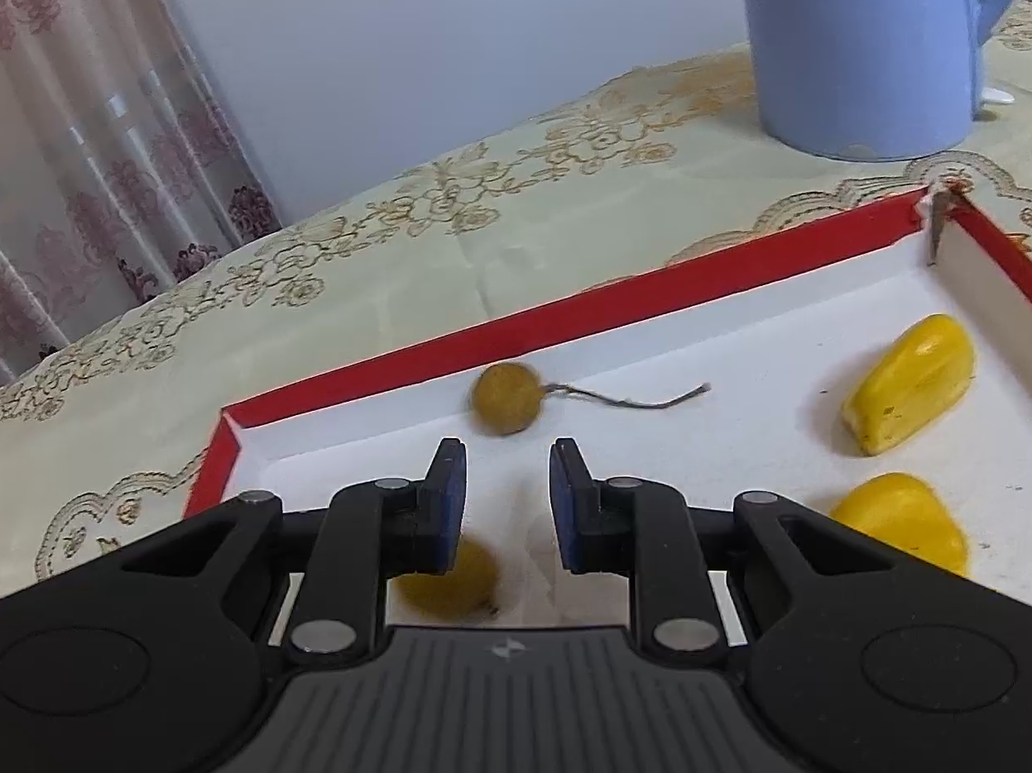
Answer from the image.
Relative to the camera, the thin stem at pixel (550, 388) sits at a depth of 23.3 cm.
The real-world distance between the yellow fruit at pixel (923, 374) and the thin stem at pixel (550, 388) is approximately 13.4 cm.
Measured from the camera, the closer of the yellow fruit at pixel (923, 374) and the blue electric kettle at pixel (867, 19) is the yellow fruit.
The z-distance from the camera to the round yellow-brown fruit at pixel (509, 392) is 21.5 cm.
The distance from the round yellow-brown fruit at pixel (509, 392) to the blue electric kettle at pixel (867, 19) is 26.4 cm.
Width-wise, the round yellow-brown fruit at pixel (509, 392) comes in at 2.5 cm.
